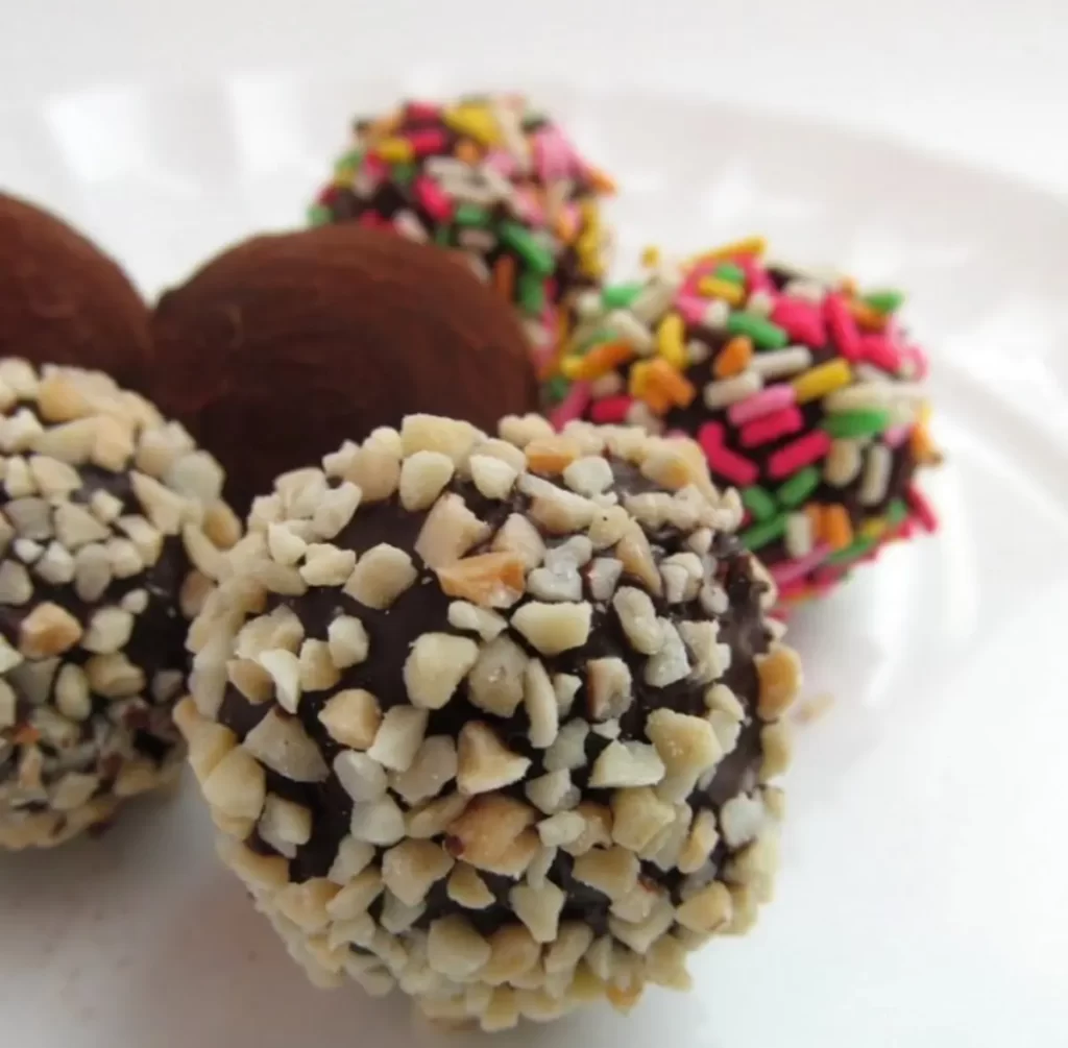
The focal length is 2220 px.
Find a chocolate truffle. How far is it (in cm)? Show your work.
Pixel: (493, 714)
Opposite edges: (322, 463), (685, 984)
Apparent size = √((685 − 322)² + (984 − 463)²) = 635 px
Real size ≈ 3.5 cm
Distance from the camera = focal length × real size ÷ apparent size = 2220 × 3.5 ÷ 635 = 12.2 cm
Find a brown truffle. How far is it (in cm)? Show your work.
Pixel: (329, 347)
Opposite edges: (160, 366), (522, 332)
Apparent size = √((522 − 160)² + (366 − 332)²) = 364 px
Real size ≈ 2.4 cm
Distance from the camera = focal length × real size ÷ apparent size = 2220 × 2.4 ÷ 364 = 14.6 cm
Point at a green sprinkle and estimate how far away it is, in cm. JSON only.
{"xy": [856, 423], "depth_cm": 15.0}
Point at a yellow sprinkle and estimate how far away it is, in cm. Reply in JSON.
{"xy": [732, 250], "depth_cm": 16.4}
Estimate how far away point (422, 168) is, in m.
0.173
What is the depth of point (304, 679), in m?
0.120
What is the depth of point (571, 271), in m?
0.176
